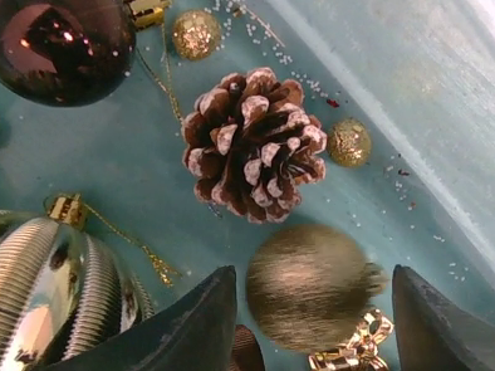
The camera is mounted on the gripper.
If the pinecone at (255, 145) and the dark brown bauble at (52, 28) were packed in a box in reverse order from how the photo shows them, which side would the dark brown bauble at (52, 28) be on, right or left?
right
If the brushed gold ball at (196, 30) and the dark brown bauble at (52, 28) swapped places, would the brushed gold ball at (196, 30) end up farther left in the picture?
yes
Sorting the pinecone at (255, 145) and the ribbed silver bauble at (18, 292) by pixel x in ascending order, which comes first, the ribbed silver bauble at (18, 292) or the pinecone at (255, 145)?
the ribbed silver bauble
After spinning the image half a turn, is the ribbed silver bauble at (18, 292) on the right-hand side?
yes
